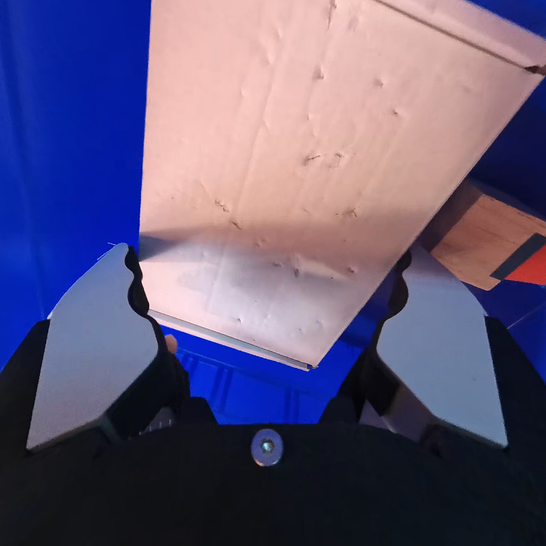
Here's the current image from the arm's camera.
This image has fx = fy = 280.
distance camera the spot at pixel column 468, row 151
Use centimetres. Answer in JSON.
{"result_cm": 8.0}
Please identify which of the spot at pixel column 236, row 379 and the spot at pixel column 27, row 188 is nearest the camera. Answer in JSON.
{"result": "spot at pixel column 27, row 188"}
What depth would a depth sensor at the camera report for the spot at pixel column 126, row 36? Use centimetres. Answer in JSON.
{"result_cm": 8.4}
Depth estimate for the spot at pixel column 413, row 169, please. Use centimetres. Answer in JSON.
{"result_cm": 8.5}
Estimate how far from the lens the spot at pixel column 202, row 113 is. Use centimetres. Answer in JSON.
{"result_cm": 8.3}
How distant is the spot at pixel column 239, row 301 from the spot at pixel column 413, row 169? Use centimetres. Answer in JSON.
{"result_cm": 8.7}
Range to the spot at pixel column 239, row 301? Use centimetres. Answer in JSON.
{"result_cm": 13.1}
How distant is the spot at pixel column 202, row 113 from the spot at pixel column 27, row 188? Use centimetres. Answer in JSON.
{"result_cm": 6.1}
